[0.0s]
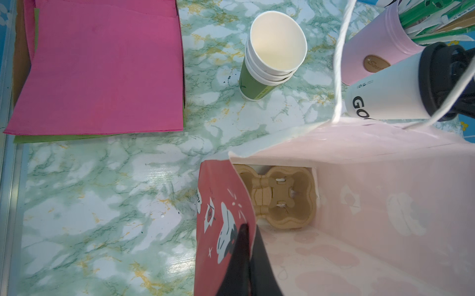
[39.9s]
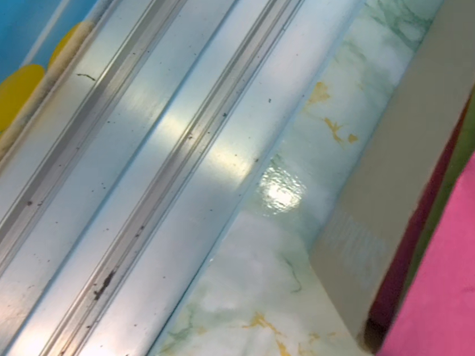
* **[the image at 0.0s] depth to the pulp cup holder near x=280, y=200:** 10.9 inches
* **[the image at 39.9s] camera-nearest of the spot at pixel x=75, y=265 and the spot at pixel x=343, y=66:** The spot at pixel x=343, y=66
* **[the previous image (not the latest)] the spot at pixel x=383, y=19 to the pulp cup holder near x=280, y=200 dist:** 15.1 inches
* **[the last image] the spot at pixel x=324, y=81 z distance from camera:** 5.5 inches
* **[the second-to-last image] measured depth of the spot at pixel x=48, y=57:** 9.3 inches
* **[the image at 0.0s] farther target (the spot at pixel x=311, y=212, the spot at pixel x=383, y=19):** The spot at pixel x=383, y=19
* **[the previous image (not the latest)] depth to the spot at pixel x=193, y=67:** 13.7 inches
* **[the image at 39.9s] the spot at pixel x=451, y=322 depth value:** 3.1 inches
